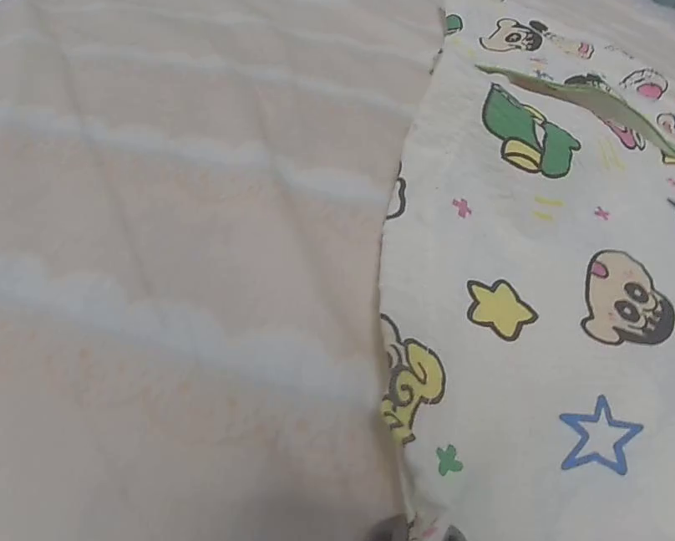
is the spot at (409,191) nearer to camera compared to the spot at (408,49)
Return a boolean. True
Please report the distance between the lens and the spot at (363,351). Around 11.3 centimetres.
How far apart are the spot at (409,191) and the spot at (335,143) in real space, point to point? Around 4.5 centimetres.
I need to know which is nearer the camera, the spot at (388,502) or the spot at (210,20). The spot at (388,502).
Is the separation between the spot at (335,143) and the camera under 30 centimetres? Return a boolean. True
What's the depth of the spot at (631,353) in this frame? Around 11.2 centimetres.
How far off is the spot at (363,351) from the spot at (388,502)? Around 3.9 centimetres.
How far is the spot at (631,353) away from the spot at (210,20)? Around 30.7 centimetres.
